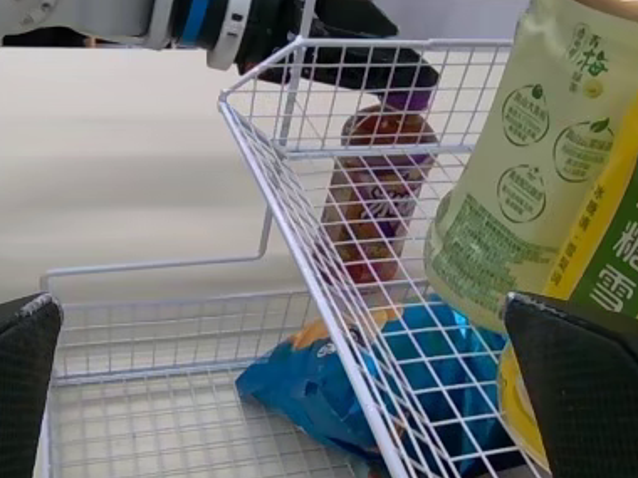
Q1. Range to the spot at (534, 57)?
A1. approximately 7.5 in

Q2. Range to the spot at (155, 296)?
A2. approximately 15.9 in

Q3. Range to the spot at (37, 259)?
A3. approximately 15.9 in

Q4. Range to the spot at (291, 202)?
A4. approximately 9.7 in

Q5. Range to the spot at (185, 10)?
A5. approximately 12.5 in

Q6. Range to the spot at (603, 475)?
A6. approximately 3.2 in

